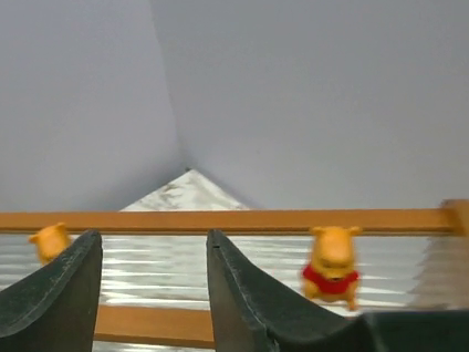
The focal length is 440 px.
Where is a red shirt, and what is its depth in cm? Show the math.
Position in the image: (326, 286)
Edges: (303, 276), (349, 284)
Size in pixels = √((349 - 303)² + (284 - 276)²) = 47 px
Actual size ≈ 2.4 cm
Distance = focal length × actual size / size in pixels = 440 × 2.4 / 47 = 22.5 cm
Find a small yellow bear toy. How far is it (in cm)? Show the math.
Position in the image: (51, 241)
Edges: (36, 250), (67, 233)
Size in pixels = √((67 - 36)² + (250 - 233)²) = 35 px
Actual size ≈ 2.1 cm
Distance = focal length × actual size / size in pixels = 440 × 2.1 / 35 = 26.4 cm
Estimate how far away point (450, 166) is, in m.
0.393
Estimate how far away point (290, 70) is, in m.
0.510
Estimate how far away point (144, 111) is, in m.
0.764
